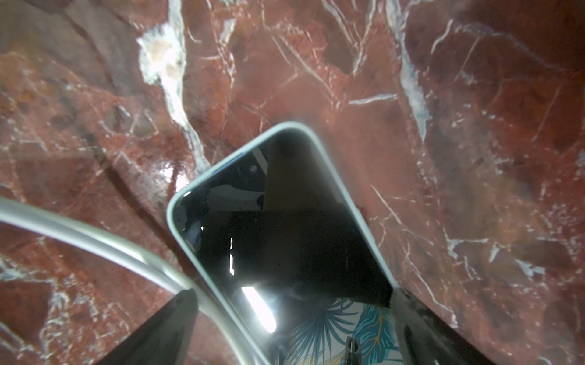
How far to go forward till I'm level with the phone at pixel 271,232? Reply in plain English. Only counting the approach direction, the phone at pixel 271,232 is forward of the fingertip plane by 1.8 centimeters.
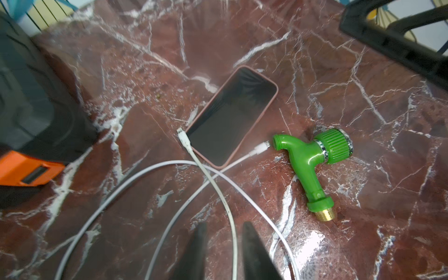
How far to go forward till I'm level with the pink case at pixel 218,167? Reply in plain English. Only counting the approach direction, the pink case at pixel 218,167 is forward of the fingertip plane by 10.6 centimeters.
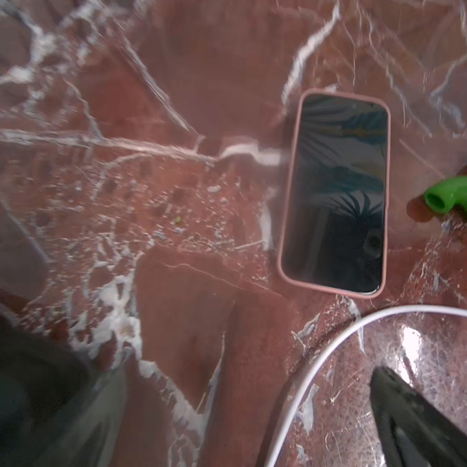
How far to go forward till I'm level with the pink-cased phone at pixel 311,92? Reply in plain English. Only counting the approach direction, the pink-cased phone at pixel 311,92 is forward of the fingertip plane by 18.4 centimeters.
